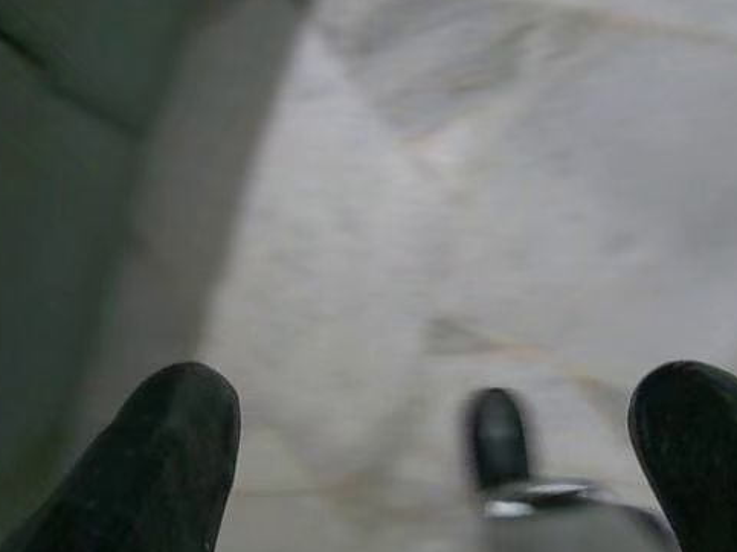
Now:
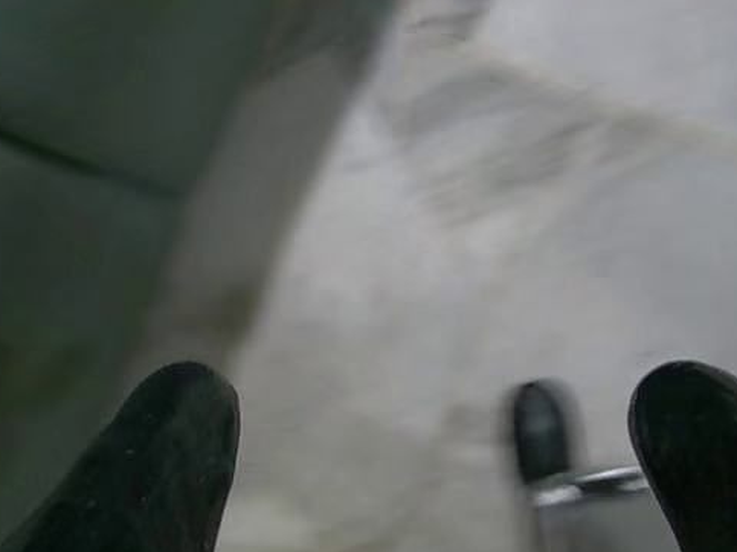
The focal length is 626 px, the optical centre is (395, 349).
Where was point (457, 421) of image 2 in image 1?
[437, 334]
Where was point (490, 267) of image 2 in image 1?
[454, 177]
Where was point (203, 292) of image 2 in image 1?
[172, 241]
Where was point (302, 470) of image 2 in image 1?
[289, 404]
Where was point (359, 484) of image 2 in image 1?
[347, 410]
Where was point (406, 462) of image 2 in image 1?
[392, 382]
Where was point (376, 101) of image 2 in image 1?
[324, 28]
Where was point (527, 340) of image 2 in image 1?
[498, 245]
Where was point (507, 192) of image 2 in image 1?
[463, 102]
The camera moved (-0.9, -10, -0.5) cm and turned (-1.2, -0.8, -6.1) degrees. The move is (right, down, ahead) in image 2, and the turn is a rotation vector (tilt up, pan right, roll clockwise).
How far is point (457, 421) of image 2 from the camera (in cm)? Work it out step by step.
In image 1: (437, 334)
Lens distortion: small
Without the rotation = (437, 334) rotated by (1.2, 0.8, 6.1) degrees = (448, 326)
Disparity in y = 326 - 421 = -95 px
Pixels from centre = 326 - 349 = -23 px
Depth = (focal length · move down - pixels from centre · move ahead) / disparity = (626 · (-10) - (-23) · (-0.5)) / (-95) = (-6260 - 11.5) / (-95) = -6271.5 / (-95) = 66.0 cm
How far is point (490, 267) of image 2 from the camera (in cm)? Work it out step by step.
In image 1: (454, 177)
Lens distortion: small
Without the rotation = (454, 177) rotated by (1.2, 0.8, 6.1) degrees = (482, 170)
Disparity in y = 170 - 267 = -97 px
Pixels from centre = 170 - 349 = -179 px
Depth = (focal length · move down - pixels from centre · move ahead) / disparity = (626 · (-10) - (-179) · (-0.5)) / (-97) = (-6260 - 89.5) / (-97) = -6349.5 / (-97) = 65.5 cm
